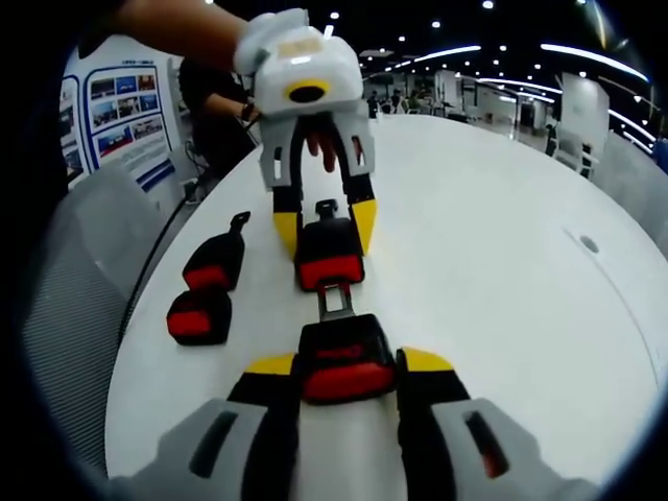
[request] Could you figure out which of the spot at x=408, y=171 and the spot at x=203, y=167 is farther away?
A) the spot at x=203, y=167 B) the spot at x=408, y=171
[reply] A
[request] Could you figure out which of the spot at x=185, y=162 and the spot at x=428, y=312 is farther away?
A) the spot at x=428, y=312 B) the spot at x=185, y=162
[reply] B
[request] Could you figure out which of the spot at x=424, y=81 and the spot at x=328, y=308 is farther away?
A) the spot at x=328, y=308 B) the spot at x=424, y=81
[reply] B
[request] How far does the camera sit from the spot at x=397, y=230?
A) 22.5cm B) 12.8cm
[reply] A
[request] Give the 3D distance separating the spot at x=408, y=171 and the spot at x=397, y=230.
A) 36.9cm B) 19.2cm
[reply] B
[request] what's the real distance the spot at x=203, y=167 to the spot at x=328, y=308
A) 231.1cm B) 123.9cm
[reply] B
